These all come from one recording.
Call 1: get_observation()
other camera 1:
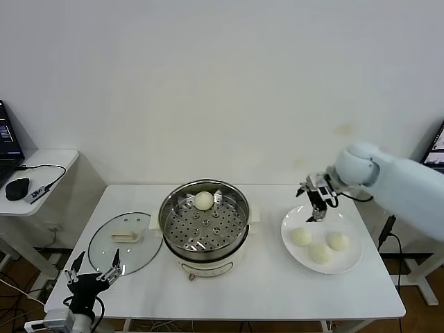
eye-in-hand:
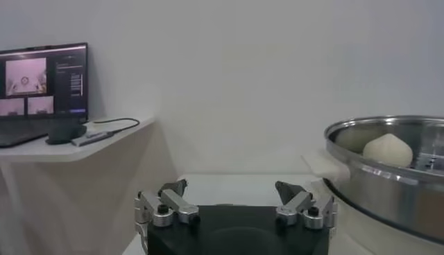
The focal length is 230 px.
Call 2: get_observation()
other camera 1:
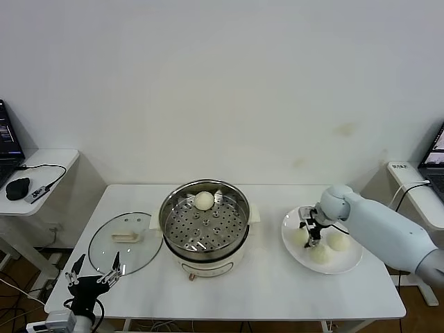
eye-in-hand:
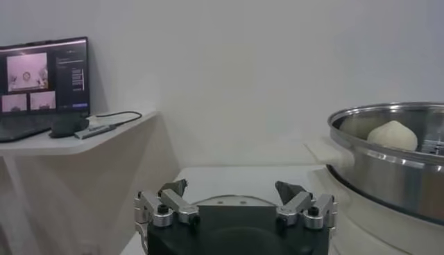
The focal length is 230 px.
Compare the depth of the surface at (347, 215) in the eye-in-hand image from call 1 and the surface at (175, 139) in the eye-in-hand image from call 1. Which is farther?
surface at (175, 139) in the eye-in-hand image from call 1

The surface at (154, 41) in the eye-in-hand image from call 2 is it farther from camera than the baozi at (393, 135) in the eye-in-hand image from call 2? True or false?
true

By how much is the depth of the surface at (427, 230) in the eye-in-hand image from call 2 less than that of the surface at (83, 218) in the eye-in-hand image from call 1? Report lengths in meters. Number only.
0.655

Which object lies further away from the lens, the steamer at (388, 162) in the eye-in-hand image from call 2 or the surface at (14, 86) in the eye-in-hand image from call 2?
surface at (14, 86) in the eye-in-hand image from call 2

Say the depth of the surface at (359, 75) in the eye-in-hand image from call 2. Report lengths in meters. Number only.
0.625

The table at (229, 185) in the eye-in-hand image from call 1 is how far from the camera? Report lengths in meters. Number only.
0.666

